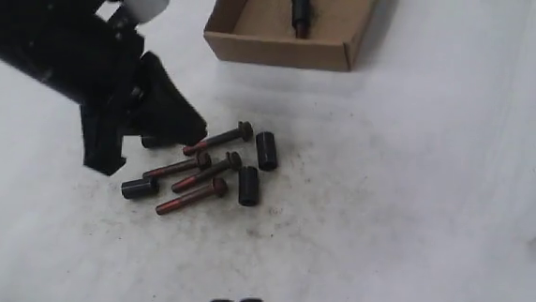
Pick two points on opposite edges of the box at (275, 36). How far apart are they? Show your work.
True size: about 16.0 cm
Edges: (203, 36), (364, 36)
Size in the image = 364 - 203 = 161 px
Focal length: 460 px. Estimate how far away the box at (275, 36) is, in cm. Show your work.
Depth = focal length * true size / size in the image = 460 * 16.0 / 161 = 45.7 cm
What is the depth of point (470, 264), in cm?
34.1
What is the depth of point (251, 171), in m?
0.420
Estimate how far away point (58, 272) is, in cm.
46.3
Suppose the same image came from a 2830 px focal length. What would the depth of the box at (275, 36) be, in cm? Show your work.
Depth = focal length * true size / size in the image = 2830 * 16.0 / 161 = 281.2 cm
